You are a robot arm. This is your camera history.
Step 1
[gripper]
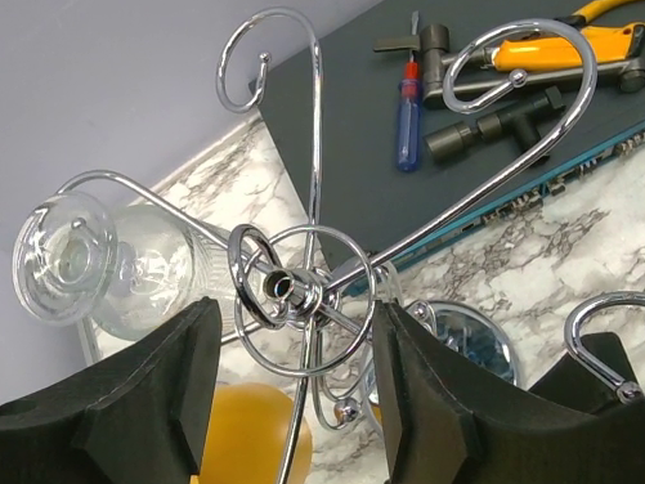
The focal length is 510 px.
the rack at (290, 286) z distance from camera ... 16 cm.
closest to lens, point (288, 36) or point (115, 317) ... Point (115, 317).
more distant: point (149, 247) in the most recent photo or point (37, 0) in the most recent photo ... Point (37, 0) in the most recent photo.
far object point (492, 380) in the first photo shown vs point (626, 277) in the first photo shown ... Point (626, 277) in the first photo shown.
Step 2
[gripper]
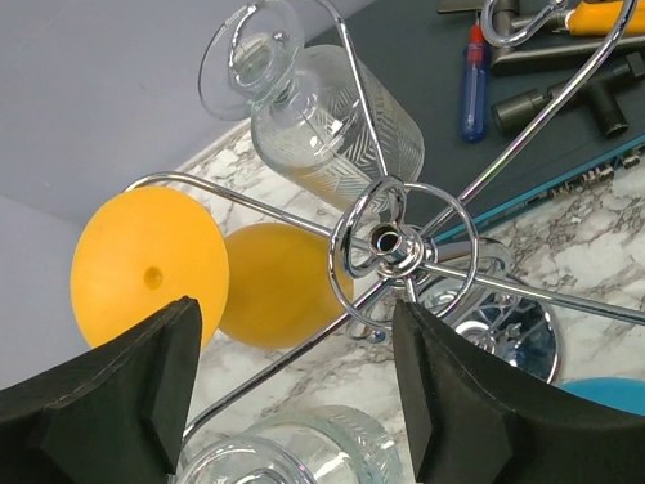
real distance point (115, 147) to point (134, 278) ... 46 cm.
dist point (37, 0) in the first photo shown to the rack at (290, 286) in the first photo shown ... 44 cm.
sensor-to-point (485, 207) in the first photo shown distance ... 46 cm.
